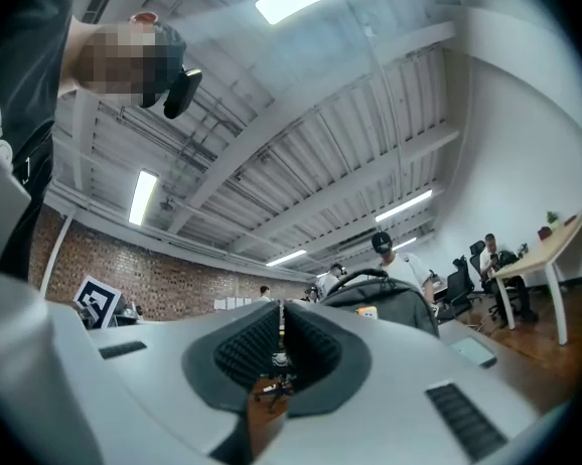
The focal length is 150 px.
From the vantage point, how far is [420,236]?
4214 millimetres

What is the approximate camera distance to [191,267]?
3.052 meters

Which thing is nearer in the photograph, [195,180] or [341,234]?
[195,180]

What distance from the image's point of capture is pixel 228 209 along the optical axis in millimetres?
2681

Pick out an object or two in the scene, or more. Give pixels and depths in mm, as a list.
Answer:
- backpack (388, 298): 277 mm

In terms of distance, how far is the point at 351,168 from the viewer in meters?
2.297

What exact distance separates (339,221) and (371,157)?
1853 mm

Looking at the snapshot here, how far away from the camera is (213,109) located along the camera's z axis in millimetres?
1208

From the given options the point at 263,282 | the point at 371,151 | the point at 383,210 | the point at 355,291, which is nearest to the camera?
the point at 355,291

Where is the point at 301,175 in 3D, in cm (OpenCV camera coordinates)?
(17.2, -89.0, 227.6)

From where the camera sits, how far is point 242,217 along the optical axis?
296.8 cm

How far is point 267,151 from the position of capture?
5.934 ft

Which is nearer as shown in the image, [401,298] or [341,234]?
[401,298]

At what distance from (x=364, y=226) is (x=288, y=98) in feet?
11.092

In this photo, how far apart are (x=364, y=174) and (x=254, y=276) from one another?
403.5cm

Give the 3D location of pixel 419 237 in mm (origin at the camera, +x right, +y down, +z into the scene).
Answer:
(4230, 200, 4228)

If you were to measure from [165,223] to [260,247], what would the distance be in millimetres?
2348

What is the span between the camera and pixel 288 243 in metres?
4.289
